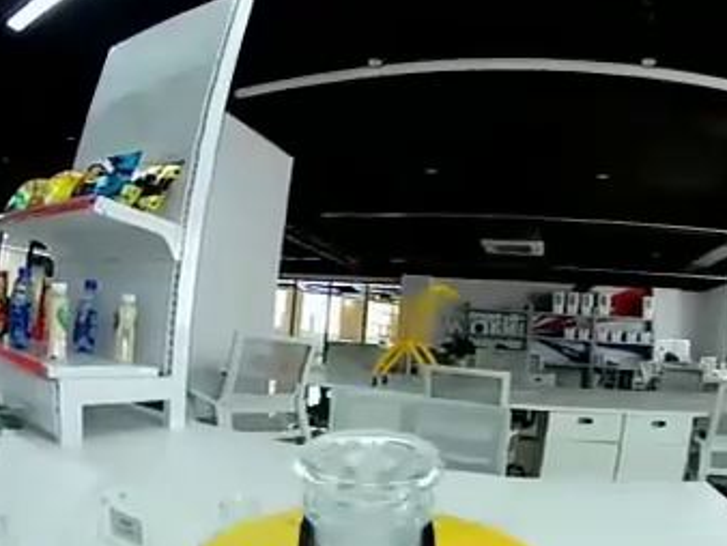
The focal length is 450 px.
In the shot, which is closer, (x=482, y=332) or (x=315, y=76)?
(x=315, y=76)

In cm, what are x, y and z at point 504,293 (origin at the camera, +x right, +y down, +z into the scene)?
(179.7, 25.1, 560.5)

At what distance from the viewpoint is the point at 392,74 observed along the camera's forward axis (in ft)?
9.042

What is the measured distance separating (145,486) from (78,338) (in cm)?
66.7

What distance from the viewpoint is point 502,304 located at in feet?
18.344

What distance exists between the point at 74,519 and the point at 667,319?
245.76 inches

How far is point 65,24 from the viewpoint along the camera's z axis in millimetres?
2315

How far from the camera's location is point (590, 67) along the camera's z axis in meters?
2.294

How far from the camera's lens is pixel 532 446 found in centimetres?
225.1

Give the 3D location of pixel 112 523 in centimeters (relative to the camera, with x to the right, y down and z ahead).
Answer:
(-24.9, 24.2, 34.7)

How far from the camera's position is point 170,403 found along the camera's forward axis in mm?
1081

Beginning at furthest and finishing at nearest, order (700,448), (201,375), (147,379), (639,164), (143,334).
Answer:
(639,164), (201,375), (700,448), (143,334), (147,379)

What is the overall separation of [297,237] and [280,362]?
11.119 feet

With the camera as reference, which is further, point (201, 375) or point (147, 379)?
point (201, 375)

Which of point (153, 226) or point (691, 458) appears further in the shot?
point (691, 458)

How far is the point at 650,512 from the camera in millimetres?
633

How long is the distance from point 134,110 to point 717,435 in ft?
9.786

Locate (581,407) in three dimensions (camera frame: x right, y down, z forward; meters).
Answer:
(1.140, 0.693, 2.103)

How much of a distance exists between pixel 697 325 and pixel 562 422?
4.335 m

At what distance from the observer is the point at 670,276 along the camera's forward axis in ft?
16.205

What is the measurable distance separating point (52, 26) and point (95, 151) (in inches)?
79.96

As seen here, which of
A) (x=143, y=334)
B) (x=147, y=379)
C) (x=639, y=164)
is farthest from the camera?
(x=639, y=164)

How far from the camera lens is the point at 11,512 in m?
0.427
